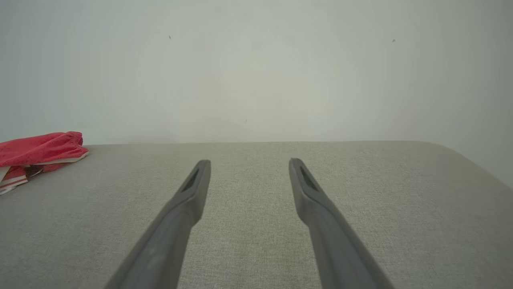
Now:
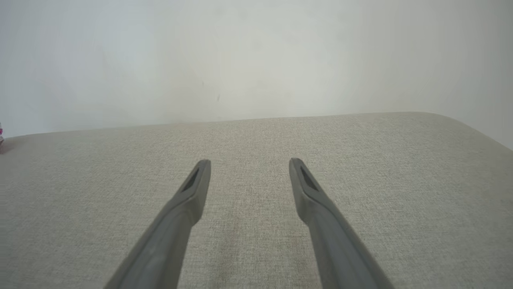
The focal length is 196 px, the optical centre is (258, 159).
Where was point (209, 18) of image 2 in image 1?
[244, 60]
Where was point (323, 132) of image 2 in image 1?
[334, 156]
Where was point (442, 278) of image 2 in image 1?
[412, 261]
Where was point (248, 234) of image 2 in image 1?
[279, 226]
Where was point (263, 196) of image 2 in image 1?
[288, 202]
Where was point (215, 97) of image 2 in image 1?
[243, 121]
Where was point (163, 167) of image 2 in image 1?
[212, 178]
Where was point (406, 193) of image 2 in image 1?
[394, 205]
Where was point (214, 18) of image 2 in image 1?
[248, 60]
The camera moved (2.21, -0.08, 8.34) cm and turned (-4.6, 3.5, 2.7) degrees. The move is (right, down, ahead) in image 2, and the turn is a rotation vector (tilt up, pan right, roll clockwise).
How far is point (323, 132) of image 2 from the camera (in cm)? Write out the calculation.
Match in image 1: (334, 156)
Lens distortion: small
Corrected for the turn = (334, 156) rotated by (4.6, -3.5, -2.7) degrees = (320, 137)
Disparity in y = 137 − 132 = 5 px, too small to triangulate
Depth by eye ≈ 30.0 cm
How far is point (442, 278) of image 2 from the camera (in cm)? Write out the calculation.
Match in image 1: (412, 261)
Lens distortion: too large to triangulate
Depth by eye ≈ 12.9 cm
